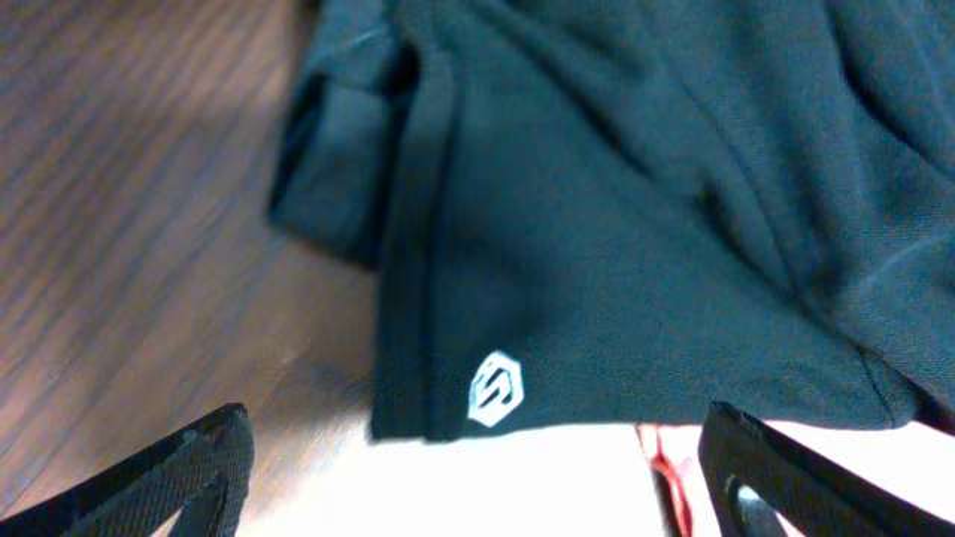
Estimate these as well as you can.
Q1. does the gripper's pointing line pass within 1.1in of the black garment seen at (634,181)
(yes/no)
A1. No.

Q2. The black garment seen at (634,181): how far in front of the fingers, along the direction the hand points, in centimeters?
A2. 6.8cm.

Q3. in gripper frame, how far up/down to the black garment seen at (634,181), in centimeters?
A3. 3.5cm up.

